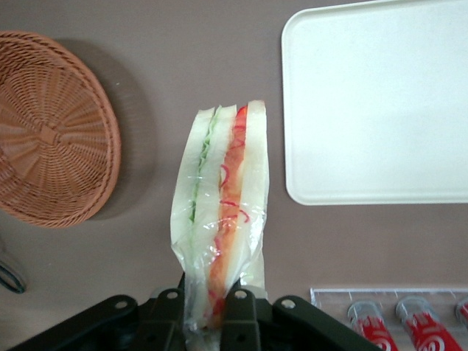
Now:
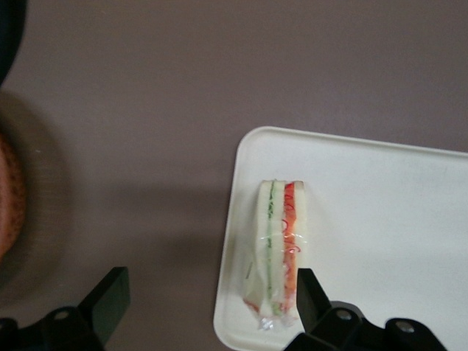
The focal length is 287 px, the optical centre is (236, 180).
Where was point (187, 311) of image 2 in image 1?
hidden
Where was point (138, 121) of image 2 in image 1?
[193, 36]
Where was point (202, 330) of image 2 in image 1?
[279, 196]
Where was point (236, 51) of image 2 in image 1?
out of view
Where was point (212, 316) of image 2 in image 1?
[285, 183]
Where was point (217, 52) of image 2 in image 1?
out of view
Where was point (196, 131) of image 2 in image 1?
[244, 32]
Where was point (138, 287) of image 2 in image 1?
hidden
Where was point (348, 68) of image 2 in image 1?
out of view
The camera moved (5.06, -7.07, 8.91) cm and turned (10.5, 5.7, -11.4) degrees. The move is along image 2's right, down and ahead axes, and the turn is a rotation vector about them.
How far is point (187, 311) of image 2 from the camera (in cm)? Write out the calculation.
Same point in image 1: hidden, so can't triangulate
Estimated depth: about 35.2 cm
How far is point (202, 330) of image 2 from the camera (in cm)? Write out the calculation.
Same point in image 1: (279, 196)
Lens distortion: small
Without the rotation = (279, 196) rotated by (-10.5, -5.7, 11.4) degrees = (242, 255)
Parallax in y = 255 - 330 = -75 px
Pixels from centre = 255 - 180 = 75 px
Depth = (focal length * move down - pixels from centre * move ahead) / parallax = (287 * (-7.07) - 75 * 8.91) / (-75) = (-2029.09 - 668.25) / (-75) = -2697.34 / (-75) = 36.0 cm
